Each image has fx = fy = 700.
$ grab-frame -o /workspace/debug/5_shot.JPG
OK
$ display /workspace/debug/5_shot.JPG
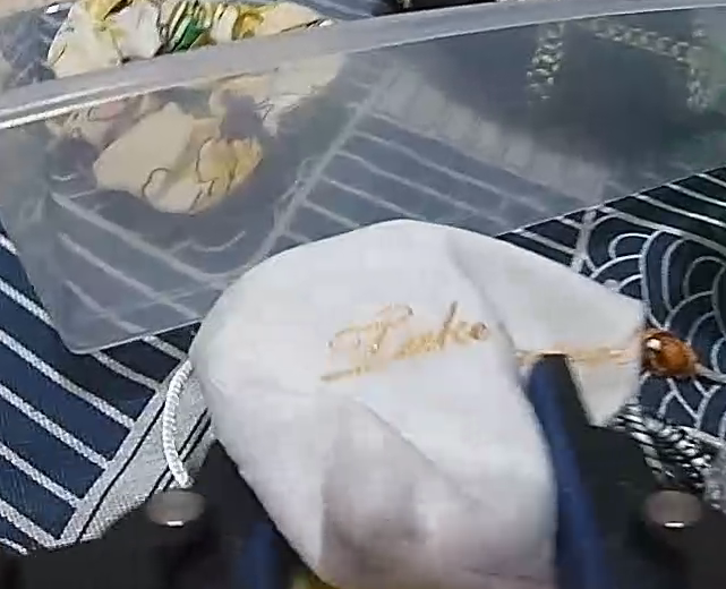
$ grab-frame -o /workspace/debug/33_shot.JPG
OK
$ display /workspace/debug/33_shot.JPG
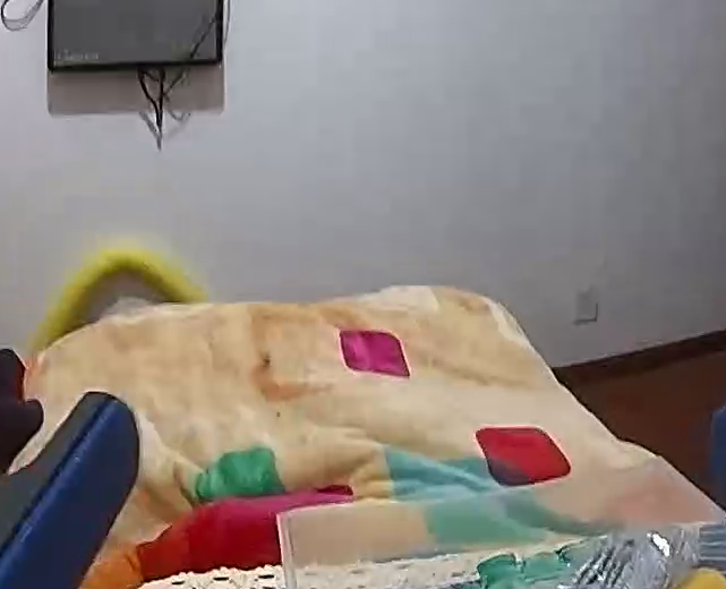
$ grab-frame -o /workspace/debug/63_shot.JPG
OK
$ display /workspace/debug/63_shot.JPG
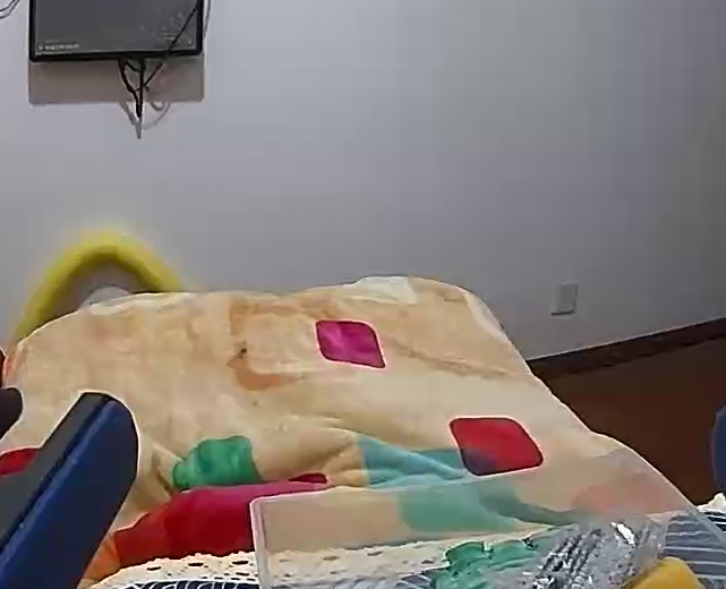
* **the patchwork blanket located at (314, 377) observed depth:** 83.1 cm
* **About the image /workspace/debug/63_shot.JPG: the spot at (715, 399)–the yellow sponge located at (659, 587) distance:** 185.7 cm
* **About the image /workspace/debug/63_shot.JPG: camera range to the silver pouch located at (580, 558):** 33.0 cm
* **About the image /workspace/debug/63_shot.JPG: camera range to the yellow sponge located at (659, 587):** 31.1 cm
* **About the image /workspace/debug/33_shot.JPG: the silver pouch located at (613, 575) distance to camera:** 31.5 cm
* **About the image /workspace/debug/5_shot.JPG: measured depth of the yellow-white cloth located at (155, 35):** 18.3 cm
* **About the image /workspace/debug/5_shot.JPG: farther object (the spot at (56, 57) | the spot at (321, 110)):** the spot at (56, 57)
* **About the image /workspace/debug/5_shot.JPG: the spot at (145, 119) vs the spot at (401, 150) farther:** the spot at (401, 150)
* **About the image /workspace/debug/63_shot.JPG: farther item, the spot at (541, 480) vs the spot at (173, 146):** the spot at (173, 146)
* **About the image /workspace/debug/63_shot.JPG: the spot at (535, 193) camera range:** 188.7 cm
